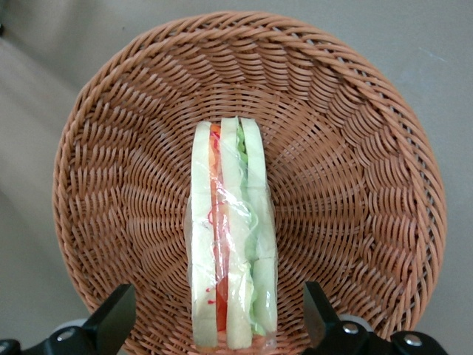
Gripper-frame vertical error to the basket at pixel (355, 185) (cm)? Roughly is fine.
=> 4 up
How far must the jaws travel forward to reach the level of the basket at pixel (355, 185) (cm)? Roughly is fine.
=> 7
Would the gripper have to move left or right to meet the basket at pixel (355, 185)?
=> right
